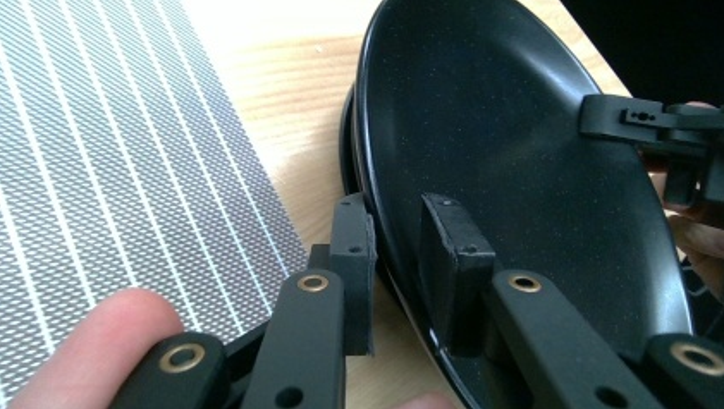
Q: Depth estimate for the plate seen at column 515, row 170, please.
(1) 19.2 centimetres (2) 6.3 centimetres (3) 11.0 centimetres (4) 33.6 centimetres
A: (1) 19.2 centimetres
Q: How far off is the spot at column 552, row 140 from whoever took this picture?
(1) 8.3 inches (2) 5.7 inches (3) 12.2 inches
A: (1) 8.3 inches
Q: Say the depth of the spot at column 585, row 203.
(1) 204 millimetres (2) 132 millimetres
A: (1) 204 millimetres
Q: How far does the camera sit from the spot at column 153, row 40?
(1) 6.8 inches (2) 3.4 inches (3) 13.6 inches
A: (1) 6.8 inches
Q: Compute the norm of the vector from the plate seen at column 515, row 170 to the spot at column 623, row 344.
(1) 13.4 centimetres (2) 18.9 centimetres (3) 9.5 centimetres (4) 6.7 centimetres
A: (3) 9.5 centimetres
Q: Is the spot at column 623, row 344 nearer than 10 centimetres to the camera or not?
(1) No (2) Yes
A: (1) No
